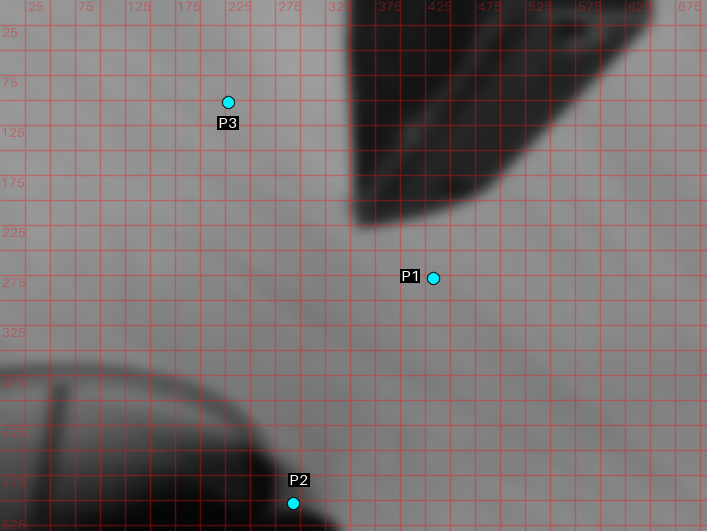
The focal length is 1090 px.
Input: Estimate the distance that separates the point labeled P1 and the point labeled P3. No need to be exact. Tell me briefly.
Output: 4 in or so.
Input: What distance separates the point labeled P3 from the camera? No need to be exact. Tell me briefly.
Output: Close to 10 in.
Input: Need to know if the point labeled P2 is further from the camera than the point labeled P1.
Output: Yes
